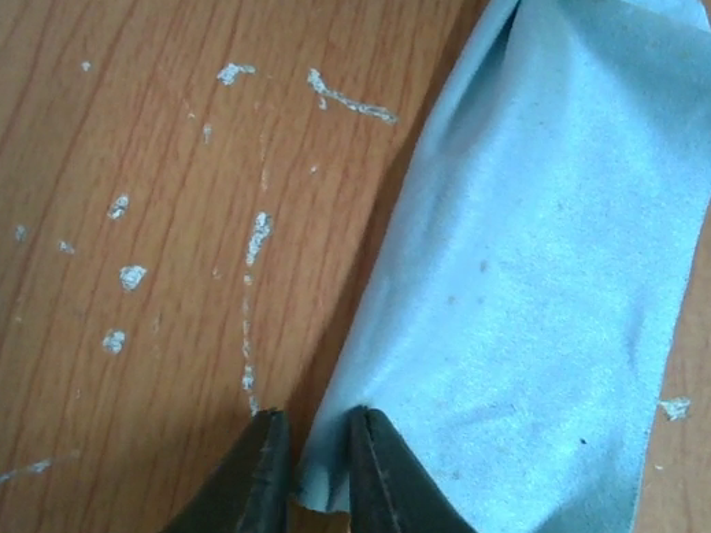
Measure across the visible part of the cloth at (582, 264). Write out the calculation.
Real size ≈ 6.3 cm
Edge pixels: (396, 207), (683, 295)
Apparent size = sqrt((683 - 396)^2 + (295 - 207)^2) = 300 px
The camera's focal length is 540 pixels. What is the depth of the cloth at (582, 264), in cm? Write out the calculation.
Distance from the camera = focal length * real size / apparent size = 540 * 6.3 / 300 = 11.3 cm
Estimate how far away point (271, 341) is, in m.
0.101
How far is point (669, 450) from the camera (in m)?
0.106
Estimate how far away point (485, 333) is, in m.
0.103
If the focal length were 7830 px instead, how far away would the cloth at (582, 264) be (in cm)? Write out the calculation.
Distance from the camera = focal length * real size / apparent size = 7830 * 6.3 / 300 = 164.4 cm
